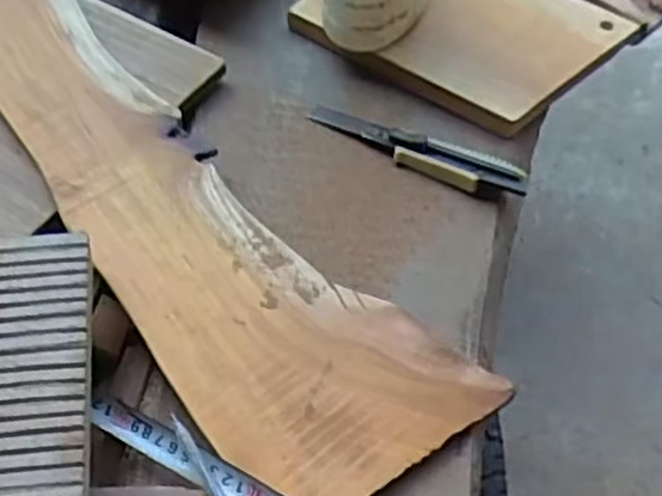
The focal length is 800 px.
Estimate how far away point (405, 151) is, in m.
0.632
